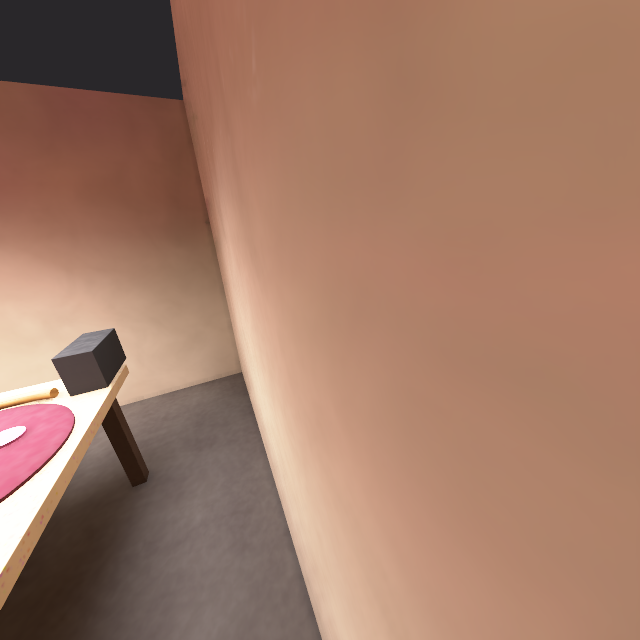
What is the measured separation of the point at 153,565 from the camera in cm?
119.3

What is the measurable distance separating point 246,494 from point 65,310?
6.777 ft

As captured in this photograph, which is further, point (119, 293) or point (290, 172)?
point (119, 293)

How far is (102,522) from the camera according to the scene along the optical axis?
4.579 feet

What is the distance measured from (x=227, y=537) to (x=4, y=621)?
2.994 feet

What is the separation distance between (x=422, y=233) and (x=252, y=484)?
1847mm

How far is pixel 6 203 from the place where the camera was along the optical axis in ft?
5.62

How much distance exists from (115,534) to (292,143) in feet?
6.71

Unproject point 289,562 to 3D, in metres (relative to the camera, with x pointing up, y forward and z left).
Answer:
(-1.154, 1.165, 0.145)

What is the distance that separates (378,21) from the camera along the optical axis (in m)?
0.11

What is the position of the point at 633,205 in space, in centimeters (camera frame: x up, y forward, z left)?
(2.7, 5.8, -7.5)

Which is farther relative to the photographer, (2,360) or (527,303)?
(2,360)

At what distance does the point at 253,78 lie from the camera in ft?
0.95

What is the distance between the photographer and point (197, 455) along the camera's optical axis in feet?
5.83

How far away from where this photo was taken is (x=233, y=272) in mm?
1094

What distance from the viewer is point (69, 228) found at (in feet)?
6.17

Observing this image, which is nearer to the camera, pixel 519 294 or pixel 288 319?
pixel 519 294

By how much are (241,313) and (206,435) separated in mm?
1341

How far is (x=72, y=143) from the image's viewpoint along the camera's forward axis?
1759mm

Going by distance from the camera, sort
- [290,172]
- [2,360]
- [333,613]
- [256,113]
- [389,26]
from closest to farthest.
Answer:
[389,26]
[290,172]
[256,113]
[333,613]
[2,360]

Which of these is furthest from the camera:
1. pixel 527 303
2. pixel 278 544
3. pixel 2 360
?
pixel 2 360

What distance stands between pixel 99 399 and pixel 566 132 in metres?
1.70

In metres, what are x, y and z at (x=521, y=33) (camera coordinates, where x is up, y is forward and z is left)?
(0.082, 0.070, -0.057)
